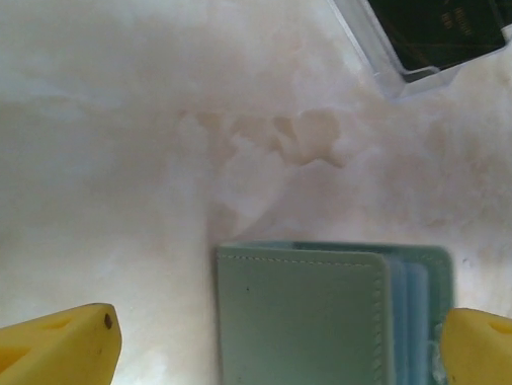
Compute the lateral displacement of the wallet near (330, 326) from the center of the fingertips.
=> I'd say 0.014 metres right.
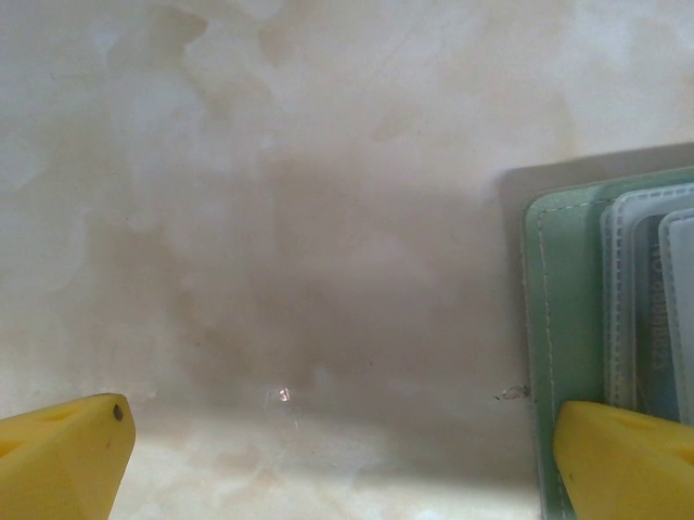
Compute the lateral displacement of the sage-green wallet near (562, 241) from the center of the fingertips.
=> I'd say 0.044 metres right.
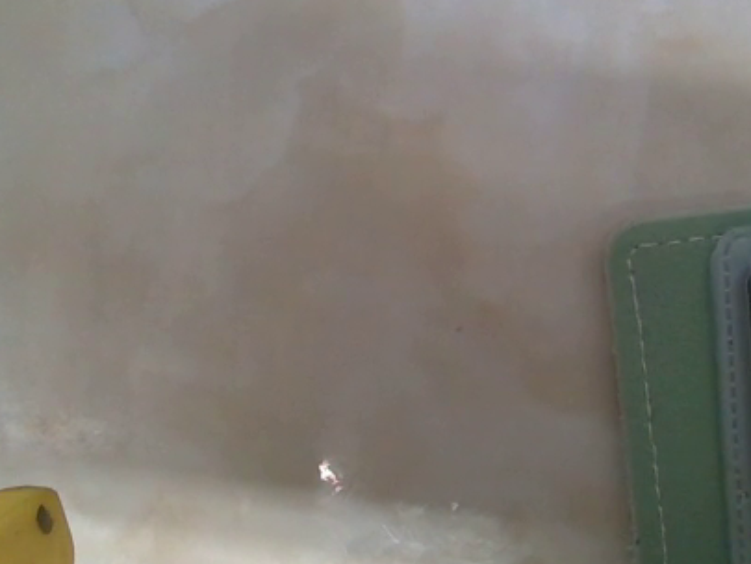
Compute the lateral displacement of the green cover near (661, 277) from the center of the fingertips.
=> I'd say 0.031 metres right.
